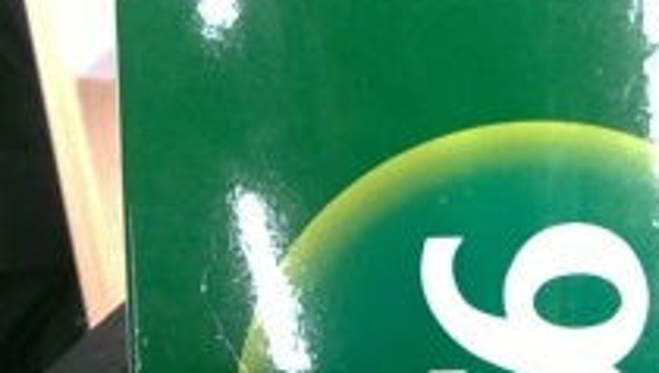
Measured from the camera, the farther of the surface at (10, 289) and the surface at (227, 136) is the surface at (10, 289).
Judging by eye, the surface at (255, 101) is 68 mm from the camera.
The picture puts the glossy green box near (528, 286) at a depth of 62 mm.
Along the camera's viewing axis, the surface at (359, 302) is 65 mm out.
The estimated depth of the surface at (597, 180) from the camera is 61 mm.
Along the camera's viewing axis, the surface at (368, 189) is 65 mm out.
